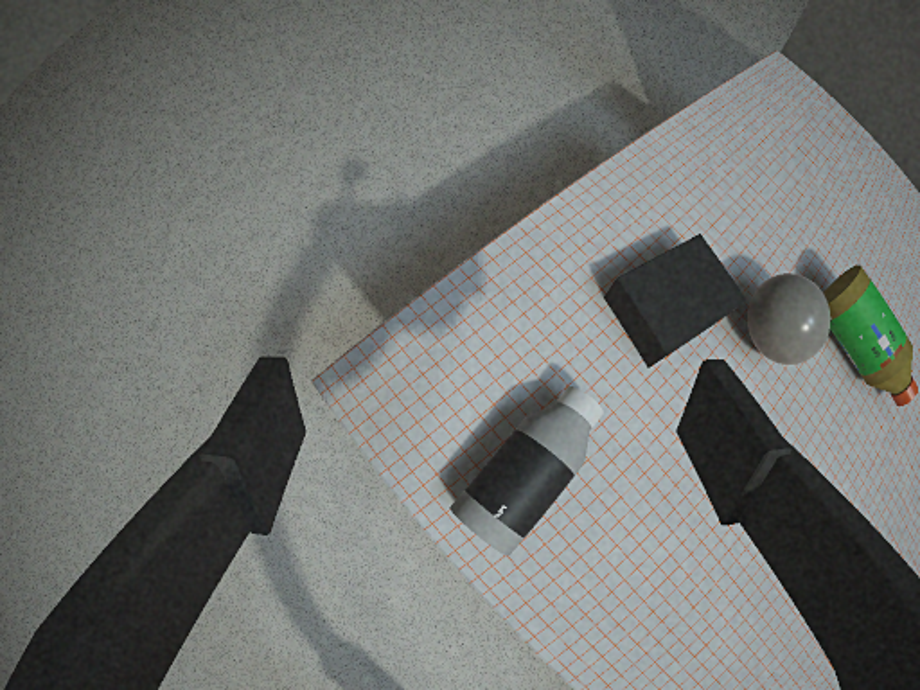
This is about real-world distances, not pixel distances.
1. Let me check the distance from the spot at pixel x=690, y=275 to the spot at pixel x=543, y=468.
Roughly 17.9 centimetres.
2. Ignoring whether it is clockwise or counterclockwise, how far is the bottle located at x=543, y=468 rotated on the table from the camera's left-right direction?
Roughly 50°.
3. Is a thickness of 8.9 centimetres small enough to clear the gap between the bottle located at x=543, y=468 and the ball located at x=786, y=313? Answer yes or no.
Yes.
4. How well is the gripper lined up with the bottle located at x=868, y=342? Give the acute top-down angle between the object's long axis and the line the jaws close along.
Roughly 52°.
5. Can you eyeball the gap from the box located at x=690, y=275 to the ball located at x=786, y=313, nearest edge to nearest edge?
Roughly 0.7 centimetres.
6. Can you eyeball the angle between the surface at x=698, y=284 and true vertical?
Roughly 90°.
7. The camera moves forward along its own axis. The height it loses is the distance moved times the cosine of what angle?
Roughly 17°.
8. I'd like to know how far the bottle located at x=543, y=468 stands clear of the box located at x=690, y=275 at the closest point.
Roughly 5.9 centimetres.
